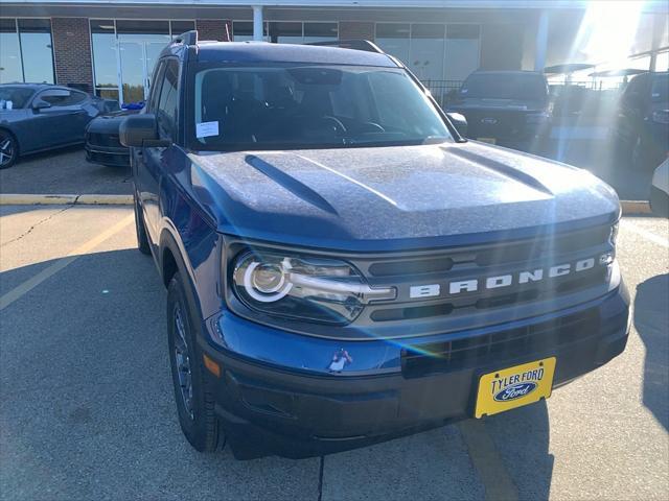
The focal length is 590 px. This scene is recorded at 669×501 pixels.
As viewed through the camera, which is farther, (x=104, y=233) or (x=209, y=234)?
(x=104, y=233)

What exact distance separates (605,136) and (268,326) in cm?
1384

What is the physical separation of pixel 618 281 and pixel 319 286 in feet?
4.88

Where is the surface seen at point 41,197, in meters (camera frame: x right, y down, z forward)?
(-4.10, -0.74, 8.28)

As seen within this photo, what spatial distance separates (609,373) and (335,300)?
2.28 meters

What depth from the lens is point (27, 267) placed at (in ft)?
18.1

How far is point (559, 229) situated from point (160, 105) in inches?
121

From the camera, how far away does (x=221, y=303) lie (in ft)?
7.19

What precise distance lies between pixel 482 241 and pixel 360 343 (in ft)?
1.90

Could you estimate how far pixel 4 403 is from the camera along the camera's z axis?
3.22m

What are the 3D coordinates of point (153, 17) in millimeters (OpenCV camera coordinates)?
(-5324, -6858, 17375)

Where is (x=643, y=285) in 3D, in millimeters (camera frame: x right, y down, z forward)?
(2630, 298, 5039)

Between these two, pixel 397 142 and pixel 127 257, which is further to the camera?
pixel 127 257

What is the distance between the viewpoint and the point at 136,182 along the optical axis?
196 inches

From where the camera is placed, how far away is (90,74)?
18141 mm

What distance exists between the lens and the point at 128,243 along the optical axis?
20.7 feet

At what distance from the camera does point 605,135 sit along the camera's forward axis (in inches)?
550

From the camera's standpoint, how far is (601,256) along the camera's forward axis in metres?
2.54

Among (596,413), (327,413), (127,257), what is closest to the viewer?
(327,413)

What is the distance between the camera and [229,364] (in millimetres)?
2092

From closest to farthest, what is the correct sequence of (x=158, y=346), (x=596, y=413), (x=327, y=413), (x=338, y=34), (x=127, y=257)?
(x=327, y=413) → (x=596, y=413) → (x=158, y=346) → (x=127, y=257) → (x=338, y=34)

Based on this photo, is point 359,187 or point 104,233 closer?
point 359,187

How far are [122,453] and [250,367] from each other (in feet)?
3.82
